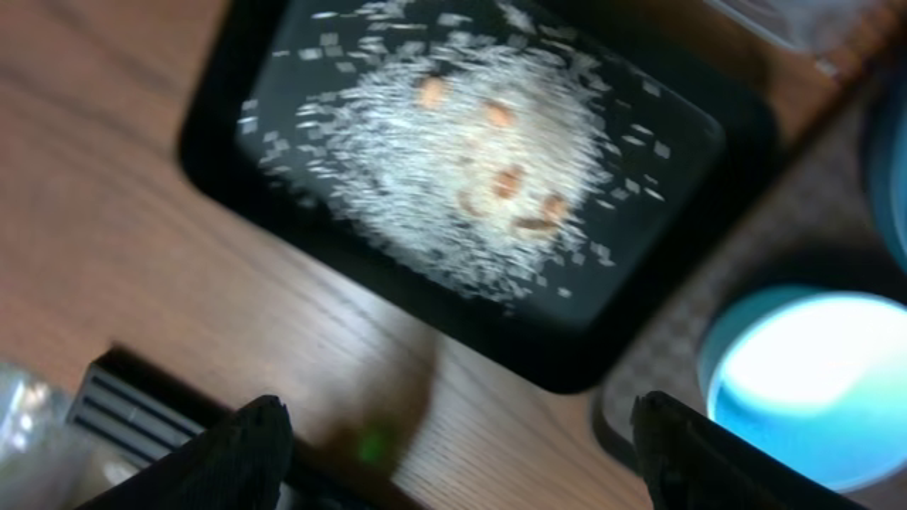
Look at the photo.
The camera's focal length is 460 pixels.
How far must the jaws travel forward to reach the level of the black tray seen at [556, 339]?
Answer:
17.3 cm
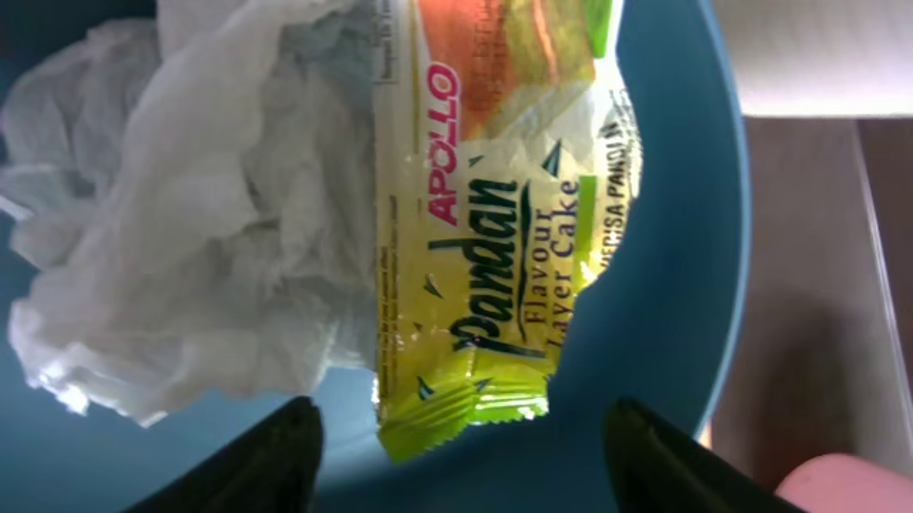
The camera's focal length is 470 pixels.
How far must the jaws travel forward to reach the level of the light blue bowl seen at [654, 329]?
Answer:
2.5 cm
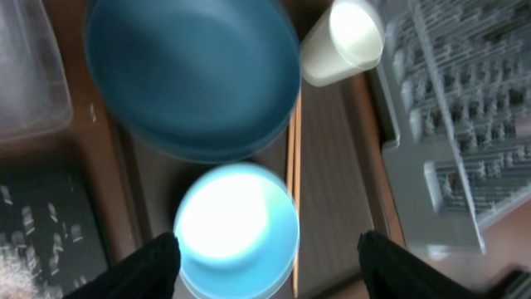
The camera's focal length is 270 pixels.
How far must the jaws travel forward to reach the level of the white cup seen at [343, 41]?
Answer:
25.5 cm
